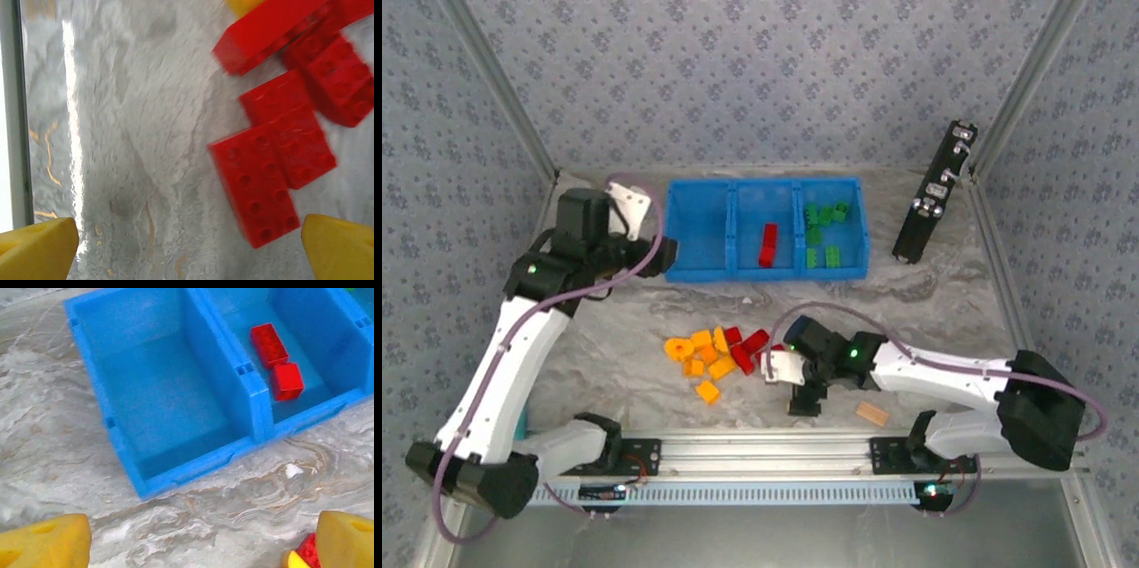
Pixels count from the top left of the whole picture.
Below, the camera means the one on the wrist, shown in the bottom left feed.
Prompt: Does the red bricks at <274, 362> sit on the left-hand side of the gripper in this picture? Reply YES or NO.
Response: NO

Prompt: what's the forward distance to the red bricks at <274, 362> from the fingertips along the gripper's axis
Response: 35.5 cm

